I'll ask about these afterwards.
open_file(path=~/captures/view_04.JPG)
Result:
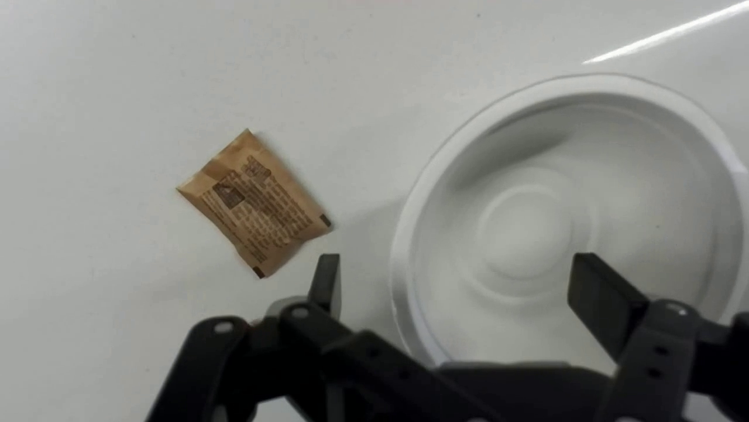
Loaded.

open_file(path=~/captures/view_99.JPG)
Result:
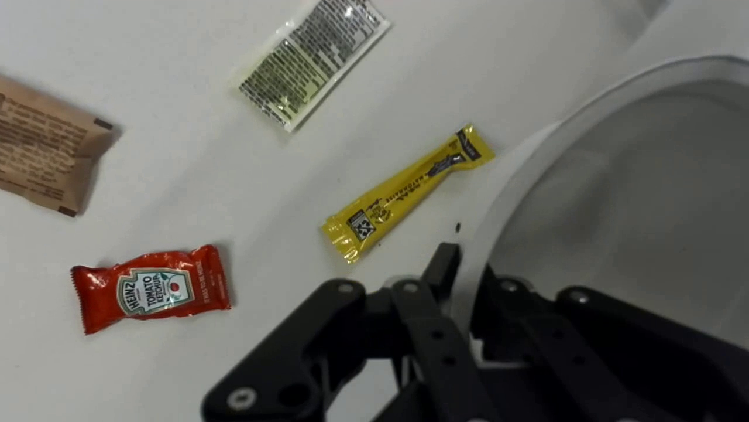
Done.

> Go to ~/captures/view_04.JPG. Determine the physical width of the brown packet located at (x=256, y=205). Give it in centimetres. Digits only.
6.1
